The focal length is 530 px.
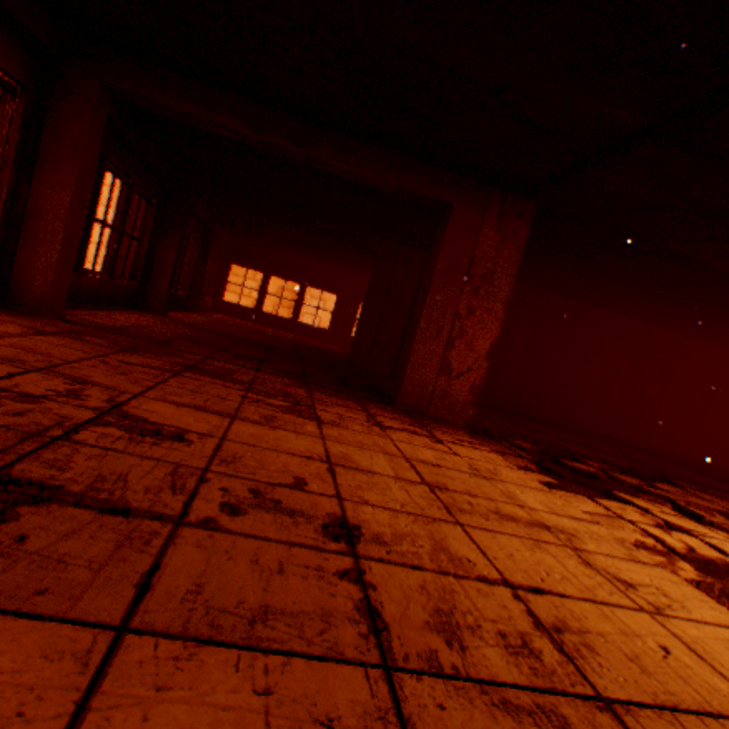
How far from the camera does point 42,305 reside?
5462 millimetres

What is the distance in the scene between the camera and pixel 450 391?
612 centimetres

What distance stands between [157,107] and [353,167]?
6.69 ft

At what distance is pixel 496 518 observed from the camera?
258 centimetres

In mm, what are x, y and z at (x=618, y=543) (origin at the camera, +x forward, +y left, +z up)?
(2724, -1350, -951)

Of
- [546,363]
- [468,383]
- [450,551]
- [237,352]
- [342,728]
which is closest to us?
[342,728]

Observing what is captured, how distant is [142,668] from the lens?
0.97 meters

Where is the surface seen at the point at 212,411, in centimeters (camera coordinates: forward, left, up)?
(326, 91, -29)

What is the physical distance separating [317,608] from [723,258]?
668 centimetres

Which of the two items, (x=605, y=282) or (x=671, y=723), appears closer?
(x=671, y=723)

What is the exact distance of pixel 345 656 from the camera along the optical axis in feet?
3.78

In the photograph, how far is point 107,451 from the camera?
2.07 m

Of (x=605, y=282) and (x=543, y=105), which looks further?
(x=605, y=282)

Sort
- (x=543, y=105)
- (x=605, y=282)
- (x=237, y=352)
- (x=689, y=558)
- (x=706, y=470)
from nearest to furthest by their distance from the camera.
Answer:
(x=689, y=558)
(x=543, y=105)
(x=237, y=352)
(x=605, y=282)
(x=706, y=470)

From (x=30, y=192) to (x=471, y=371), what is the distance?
4.84m

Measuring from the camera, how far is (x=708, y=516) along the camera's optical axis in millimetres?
4643

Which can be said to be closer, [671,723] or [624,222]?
[671,723]

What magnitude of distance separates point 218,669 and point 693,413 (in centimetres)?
1380

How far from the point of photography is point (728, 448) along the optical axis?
489 inches

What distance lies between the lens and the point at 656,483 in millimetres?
6040

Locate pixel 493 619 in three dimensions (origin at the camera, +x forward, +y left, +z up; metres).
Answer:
(1.50, -0.38, -0.75)

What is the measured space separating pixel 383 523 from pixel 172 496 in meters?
0.79

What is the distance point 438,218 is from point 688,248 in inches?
132
